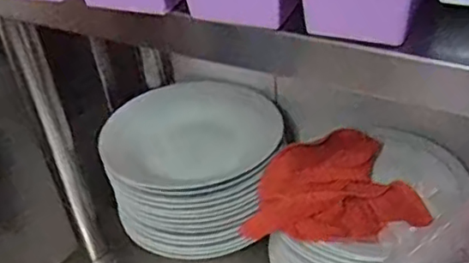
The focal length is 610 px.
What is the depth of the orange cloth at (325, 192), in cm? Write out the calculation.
Edge pixels: (243, 223), (432, 219)
True size ≈ 20.9 cm
Apparent size = sqrt((432 - 243)^2 + (223 - 219)^2) = 189 px
Depth = focal length * true size / apparent size = 610 * 20.9 / 189 = 67.5 cm
